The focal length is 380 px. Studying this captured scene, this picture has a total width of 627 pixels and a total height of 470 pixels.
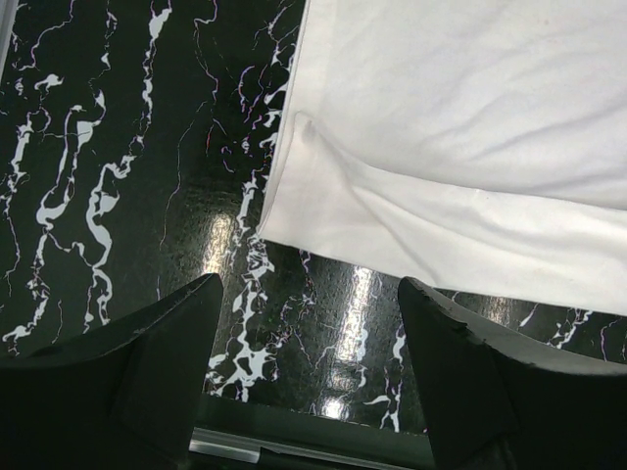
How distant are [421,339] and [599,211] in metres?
0.319

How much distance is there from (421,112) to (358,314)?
186 mm

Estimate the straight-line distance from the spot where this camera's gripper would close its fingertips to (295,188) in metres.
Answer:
0.189

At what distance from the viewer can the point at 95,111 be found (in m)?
0.315

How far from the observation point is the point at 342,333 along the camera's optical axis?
0.335m

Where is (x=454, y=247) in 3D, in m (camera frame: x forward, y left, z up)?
(0.333, -0.122, -0.007)

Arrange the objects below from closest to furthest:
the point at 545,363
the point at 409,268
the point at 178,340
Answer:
the point at 545,363
the point at 178,340
the point at 409,268

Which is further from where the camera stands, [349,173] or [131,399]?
[349,173]

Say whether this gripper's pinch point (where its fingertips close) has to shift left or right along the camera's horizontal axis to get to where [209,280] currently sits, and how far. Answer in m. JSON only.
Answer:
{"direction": "left", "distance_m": 0.036}

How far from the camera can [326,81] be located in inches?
12.84

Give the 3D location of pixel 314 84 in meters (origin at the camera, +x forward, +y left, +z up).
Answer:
(0.326, 0.000, 0.132)

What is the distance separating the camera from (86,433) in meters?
0.064

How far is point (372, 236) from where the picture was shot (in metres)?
0.329

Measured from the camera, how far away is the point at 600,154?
342mm

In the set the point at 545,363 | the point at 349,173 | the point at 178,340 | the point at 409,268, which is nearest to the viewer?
the point at 545,363

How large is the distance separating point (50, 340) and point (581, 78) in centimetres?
51.7

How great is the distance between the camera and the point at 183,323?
10.8 cm

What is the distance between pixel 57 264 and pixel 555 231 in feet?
1.428

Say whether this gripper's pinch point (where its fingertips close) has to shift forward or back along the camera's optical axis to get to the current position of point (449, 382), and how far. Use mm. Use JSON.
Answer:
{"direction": "back", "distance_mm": 50}

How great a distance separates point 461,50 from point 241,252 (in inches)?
10.28

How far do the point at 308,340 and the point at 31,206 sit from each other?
0.846 feet

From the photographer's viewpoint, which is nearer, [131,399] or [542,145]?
[131,399]

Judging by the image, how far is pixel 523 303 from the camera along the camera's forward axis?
1.133 feet

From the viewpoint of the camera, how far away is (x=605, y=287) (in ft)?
1.132

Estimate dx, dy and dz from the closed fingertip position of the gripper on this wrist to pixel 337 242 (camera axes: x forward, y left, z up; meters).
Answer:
(0.177, -0.021, 0.016)

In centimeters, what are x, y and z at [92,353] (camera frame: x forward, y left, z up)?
(7.2, 4.2, -2.2)

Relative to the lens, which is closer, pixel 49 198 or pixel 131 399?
pixel 131 399
